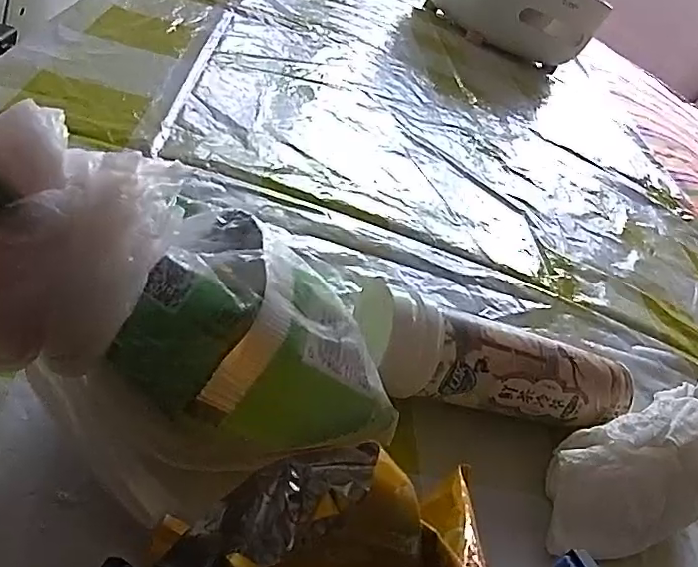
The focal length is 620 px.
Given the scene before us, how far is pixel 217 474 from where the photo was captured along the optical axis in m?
0.12

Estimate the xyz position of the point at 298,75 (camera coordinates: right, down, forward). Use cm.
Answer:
(-2.9, -12.2, 34.5)

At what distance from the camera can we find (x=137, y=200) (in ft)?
0.32

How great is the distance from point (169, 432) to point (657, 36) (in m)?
3.03

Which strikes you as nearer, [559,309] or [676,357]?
[559,309]

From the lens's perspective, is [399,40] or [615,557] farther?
[399,40]

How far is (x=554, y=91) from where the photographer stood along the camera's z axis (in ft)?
2.07

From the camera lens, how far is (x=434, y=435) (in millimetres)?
180

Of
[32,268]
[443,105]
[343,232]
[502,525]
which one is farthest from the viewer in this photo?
[443,105]

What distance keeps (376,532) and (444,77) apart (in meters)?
0.44

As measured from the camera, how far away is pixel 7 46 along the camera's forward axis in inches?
19.46

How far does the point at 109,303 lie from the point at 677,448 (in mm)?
171

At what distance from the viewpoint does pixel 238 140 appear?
0.26 metres

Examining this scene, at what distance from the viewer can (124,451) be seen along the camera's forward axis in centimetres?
11.4

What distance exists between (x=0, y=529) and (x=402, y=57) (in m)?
0.44

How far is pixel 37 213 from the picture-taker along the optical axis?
9.1 cm

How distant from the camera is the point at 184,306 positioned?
0.356 feet

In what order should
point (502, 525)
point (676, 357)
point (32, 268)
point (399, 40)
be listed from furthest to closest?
point (399, 40) > point (676, 357) > point (502, 525) > point (32, 268)

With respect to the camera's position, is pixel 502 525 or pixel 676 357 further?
pixel 676 357

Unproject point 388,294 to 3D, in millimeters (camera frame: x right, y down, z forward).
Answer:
(11, 3, 170)

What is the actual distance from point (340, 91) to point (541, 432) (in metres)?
0.23

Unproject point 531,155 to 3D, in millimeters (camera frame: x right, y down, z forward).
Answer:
(129, -95, 421)

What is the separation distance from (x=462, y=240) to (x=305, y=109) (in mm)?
108
